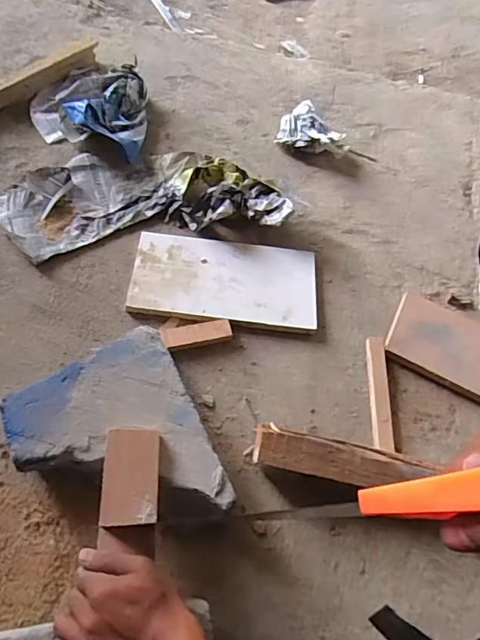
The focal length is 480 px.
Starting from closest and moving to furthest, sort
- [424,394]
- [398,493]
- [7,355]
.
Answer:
[398,493] < [7,355] < [424,394]

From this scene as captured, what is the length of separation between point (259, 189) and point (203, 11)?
0.645m

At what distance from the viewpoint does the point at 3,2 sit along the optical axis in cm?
94.8

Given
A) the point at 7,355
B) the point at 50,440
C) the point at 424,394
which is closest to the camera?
the point at 50,440

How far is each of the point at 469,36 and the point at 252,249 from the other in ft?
3.060

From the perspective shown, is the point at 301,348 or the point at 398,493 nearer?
the point at 398,493

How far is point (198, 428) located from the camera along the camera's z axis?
0.547 m

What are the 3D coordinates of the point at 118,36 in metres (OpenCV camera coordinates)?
(-0.255, -0.595, 0.960)

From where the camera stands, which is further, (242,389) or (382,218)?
(382,218)

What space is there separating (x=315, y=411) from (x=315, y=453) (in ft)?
0.289

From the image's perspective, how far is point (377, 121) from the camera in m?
0.955

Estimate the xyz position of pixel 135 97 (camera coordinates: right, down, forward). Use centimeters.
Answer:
(-18.7, -40.0, 82.9)

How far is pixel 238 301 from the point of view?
0.697 metres

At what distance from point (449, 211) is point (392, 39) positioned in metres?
0.573

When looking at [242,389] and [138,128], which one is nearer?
[242,389]

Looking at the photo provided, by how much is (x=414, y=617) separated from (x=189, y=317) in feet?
1.429

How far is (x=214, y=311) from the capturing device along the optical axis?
2.233ft

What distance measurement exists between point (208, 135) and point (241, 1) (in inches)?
20.84

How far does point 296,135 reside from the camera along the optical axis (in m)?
0.851

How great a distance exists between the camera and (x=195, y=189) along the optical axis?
30.63 inches

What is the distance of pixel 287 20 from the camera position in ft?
3.722

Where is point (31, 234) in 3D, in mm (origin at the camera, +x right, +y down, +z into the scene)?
(-317, -130, 701)

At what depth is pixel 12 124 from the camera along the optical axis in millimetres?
806
